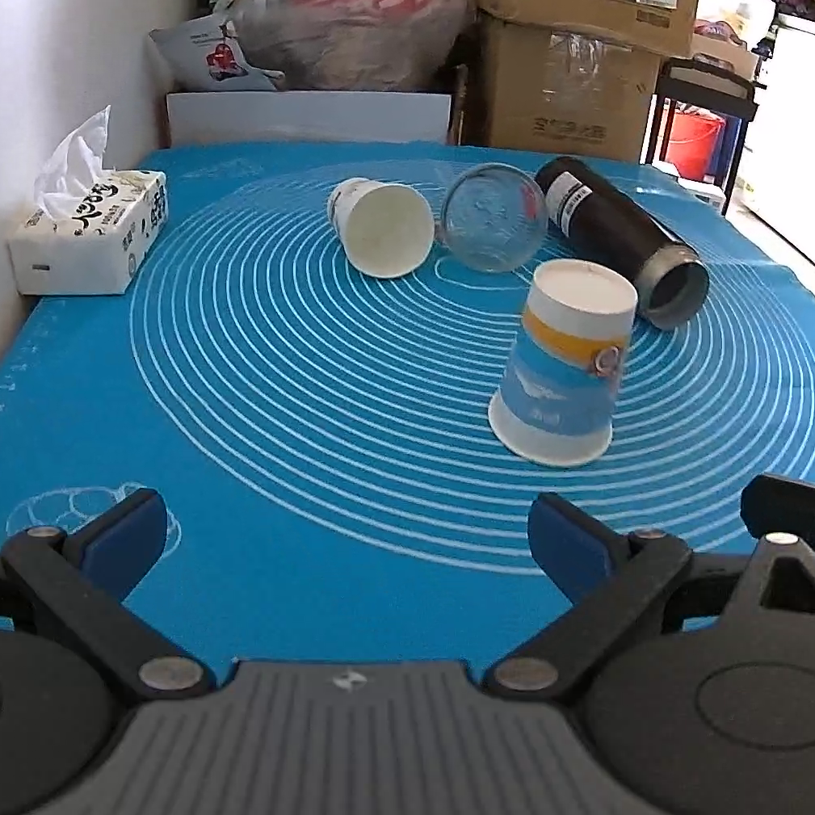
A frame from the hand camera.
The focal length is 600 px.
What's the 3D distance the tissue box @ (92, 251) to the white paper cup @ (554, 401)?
Approximately 31.0 cm.
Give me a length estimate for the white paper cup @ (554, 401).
10.2 cm, roughly.
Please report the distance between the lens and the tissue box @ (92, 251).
That's 38.5 cm.
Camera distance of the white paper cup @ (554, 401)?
That's 27.2 cm.
